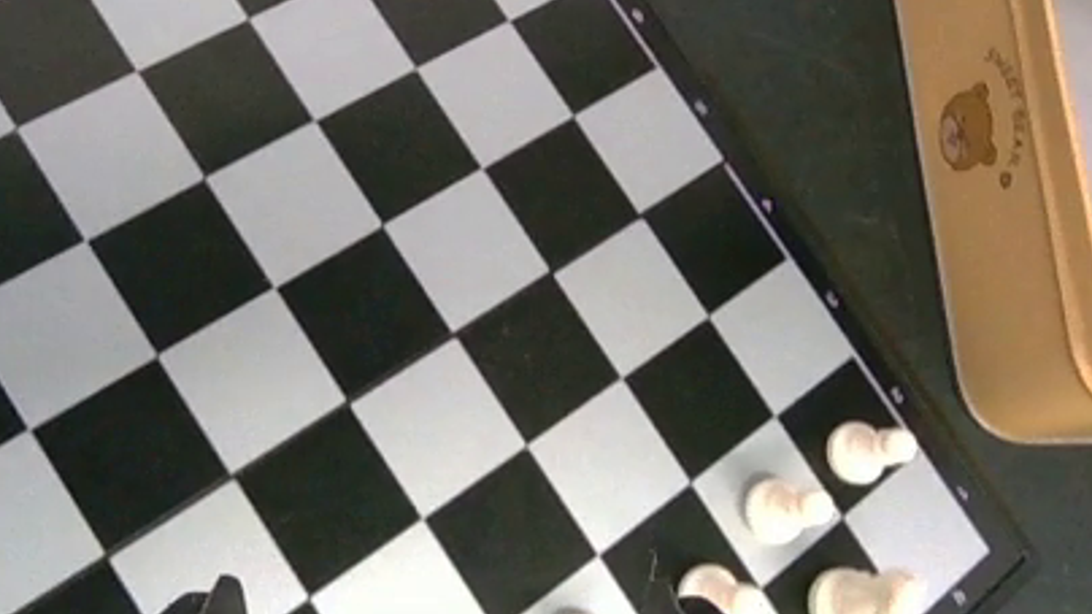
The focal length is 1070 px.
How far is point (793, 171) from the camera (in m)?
0.320
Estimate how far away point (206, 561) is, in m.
0.233
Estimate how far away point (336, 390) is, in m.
0.250
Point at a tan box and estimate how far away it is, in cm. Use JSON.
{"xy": [1006, 33], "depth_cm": 30.0}
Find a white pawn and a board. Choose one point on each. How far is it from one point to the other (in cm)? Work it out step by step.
White pawn: pixel (855, 604), depth: about 25.6 cm
Board: pixel (285, 225), depth: about 25.7 cm
Difference in the image plane: about 16.6 cm
Depth difference = 25.7 - 25.6 = 0.1 cm
Total distance = sqrt(difference in the image plane^2 + depth difference^2) = sqrt(16.6^2 + 0.1^2) = 16.6 cm
